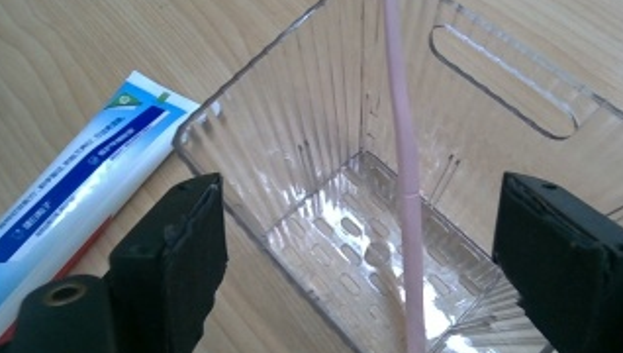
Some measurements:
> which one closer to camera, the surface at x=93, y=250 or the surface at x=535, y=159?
the surface at x=535, y=159
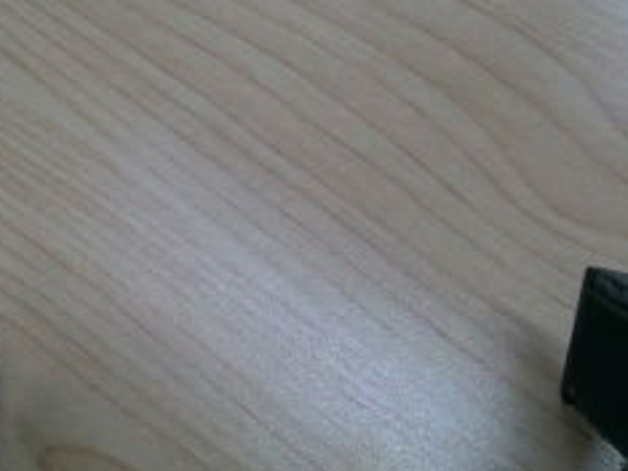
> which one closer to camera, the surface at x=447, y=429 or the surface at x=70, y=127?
the surface at x=447, y=429
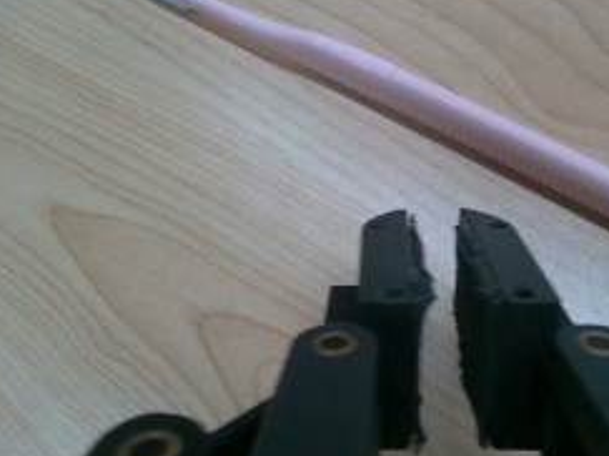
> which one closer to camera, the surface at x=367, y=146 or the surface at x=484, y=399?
the surface at x=484, y=399
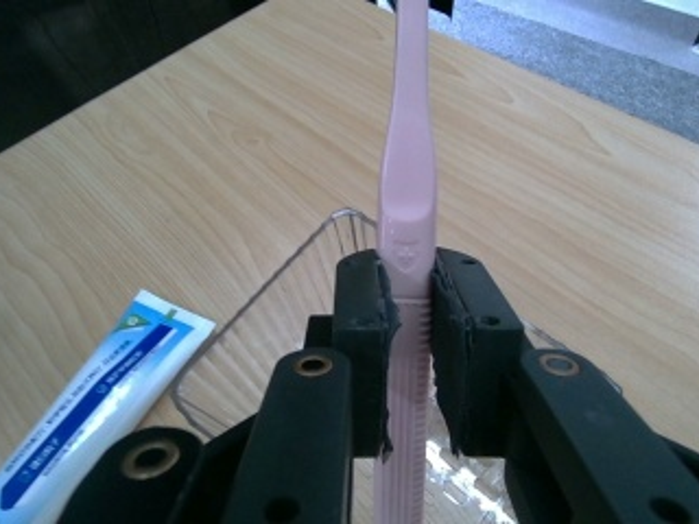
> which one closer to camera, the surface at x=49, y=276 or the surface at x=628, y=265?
the surface at x=628, y=265
